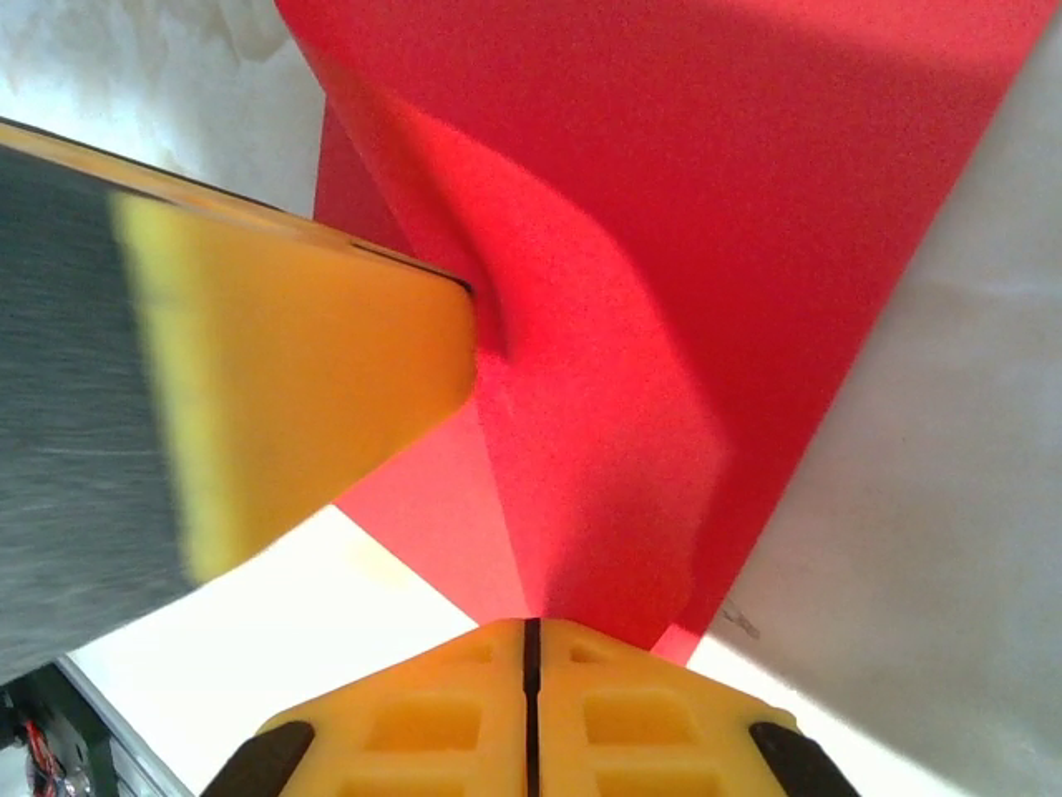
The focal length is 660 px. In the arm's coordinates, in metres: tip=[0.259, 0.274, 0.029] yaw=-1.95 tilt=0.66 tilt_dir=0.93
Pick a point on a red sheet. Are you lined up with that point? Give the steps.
Red sheet: pixel (684, 195)
Where the gripper would land if lowered vertically: (602, 594)
Error right in the image ≈ 0.011 m
Error up in the image ≈ 0.062 m
Image right, in the arm's axes = (cos(yaw), sin(yaw)) = (cos(-1.95), sin(-1.95)) = (-0.370, -0.929)
Image up, in the arm's axes = (-sin(yaw), cos(yaw)) = (0.929, -0.370)
Move = error right × image right + error up × image up = 0.011 × (-0.370, -0.929) + 0.062 × (0.929, -0.370) = (0.054, -0.033) m
Goal = tip + move = (0.259, 0.274) + (0.054, -0.033) = (0.313, 0.241) m
Distance to move = √(0.054² + (-0.033)²) = 0.063 m
Lined up (within 0.02 m)? 0.063 ≥ 0.02, so no
